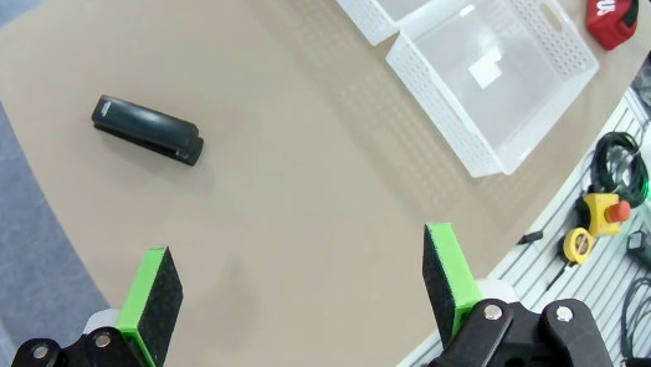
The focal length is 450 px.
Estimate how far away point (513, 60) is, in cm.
60.5
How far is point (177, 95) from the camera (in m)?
0.51
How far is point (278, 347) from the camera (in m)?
0.44
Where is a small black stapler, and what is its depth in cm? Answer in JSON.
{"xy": [168, 136], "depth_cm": 43.3}
